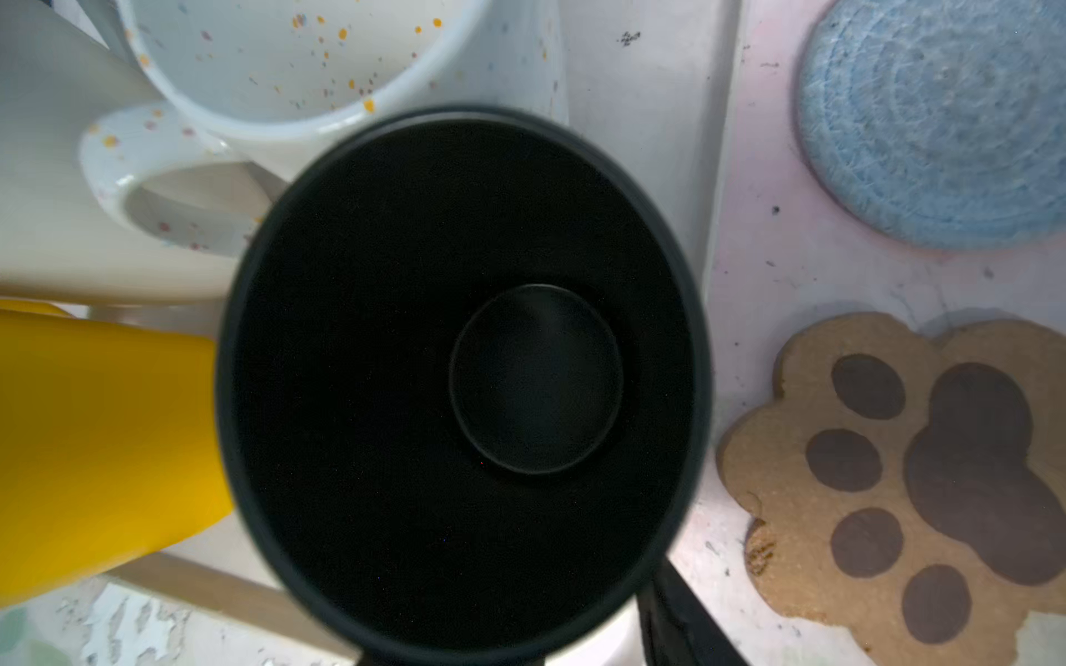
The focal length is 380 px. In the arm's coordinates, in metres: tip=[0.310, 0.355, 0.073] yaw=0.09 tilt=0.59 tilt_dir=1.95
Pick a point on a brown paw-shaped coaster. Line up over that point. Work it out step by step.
Brown paw-shaped coaster: pixel (897, 468)
Spot straight below the gripper: (565, 498)
Offset right in the picture ≈ 0.117 m
Offset up in the picture ≈ 0.015 m
Picture right, in the arm's axes = (cos(yaw), sin(yaw)) = (cos(0.09), sin(0.09)) = (0.996, 0.090)
Picture up, in the arm's axes = (-sin(yaw), cos(yaw)) = (-0.090, 0.996)
Move = offset right · picture right + offset up · picture up = 0.117 · (0.996, 0.090) + 0.015 · (-0.090, 0.996) = (0.115, 0.025) m
Target = tip + move = (0.310, 0.355) + (0.115, 0.025) = (0.425, 0.380) m
Length of the move = √(0.115² + 0.025²) = 0.118 m
Lined up before moving (within 0.02 m)? 0.118 ≥ 0.02, so no
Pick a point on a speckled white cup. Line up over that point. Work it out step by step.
Speckled white cup: pixel (275, 75)
Spot straight below the gripper: (565, 498)
Offset right in the picture ≈ -0.073 m
Offset up in the picture ≈ 0.124 m
Picture right, in the arm's axes = (cos(yaw), sin(yaw)) = (cos(0.09), sin(0.09)) = (0.996, 0.090)
Picture up, in the arm's axes = (-sin(yaw), cos(yaw)) = (-0.090, 0.996)
Move = offset right · picture right + offset up · picture up = -0.073 · (0.996, 0.090) + 0.124 · (-0.090, 0.996) = (-0.084, 0.117) m
Target = tip + move = (0.310, 0.355) + (-0.084, 0.117) = (0.226, 0.472) m
Length of the move = √((-0.084)² + 0.117²) = 0.144 m
Lined up before moving (within 0.02 m)? 0.144 ≥ 0.02, so no
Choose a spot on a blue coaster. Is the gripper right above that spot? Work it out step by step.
Blue coaster: pixel (930, 105)
Spot straight below the gripper: (565, 498)
Offset right in the picture ≈ 0.134 m
Offset up in the picture ≈ 0.136 m
Picture right, in the arm's axes = (cos(yaw), sin(yaw)) = (cos(0.09), sin(0.09)) = (0.996, 0.090)
Picture up, in the arm's axes = (-sin(yaw), cos(yaw)) = (-0.090, 0.996)
Move = offset right · picture right + offset up · picture up = 0.134 · (0.996, 0.090) + 0.136 · (-0.090, 0.996) = (0.121, 0.148) m
Target = tip + move = (0.310, 0.355) + (0.121, 0.148) = (0.431, 0.503) m
Length of the move = √(0.121² + 0.148²) = 0.191 m
Lined up (within 0.02 m)? 0.191 ≥ 0.02, so no
